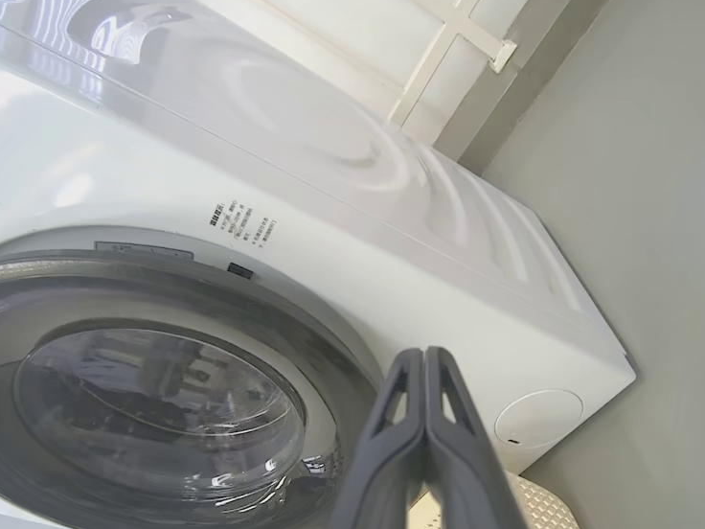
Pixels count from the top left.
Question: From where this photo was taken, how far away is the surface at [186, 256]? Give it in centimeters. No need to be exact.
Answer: The surface at [186, 256] sits about 37 cm away.

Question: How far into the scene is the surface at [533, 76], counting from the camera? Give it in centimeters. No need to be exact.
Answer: I'd say 97 cm.

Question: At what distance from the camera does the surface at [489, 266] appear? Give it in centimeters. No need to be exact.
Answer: 47 cm, roughly.

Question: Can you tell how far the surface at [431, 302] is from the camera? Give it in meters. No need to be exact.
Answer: That's 0.41 m.

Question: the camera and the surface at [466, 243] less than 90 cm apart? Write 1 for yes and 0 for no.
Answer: 1

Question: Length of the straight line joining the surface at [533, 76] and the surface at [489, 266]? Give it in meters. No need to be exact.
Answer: It comes to 0.69 m.

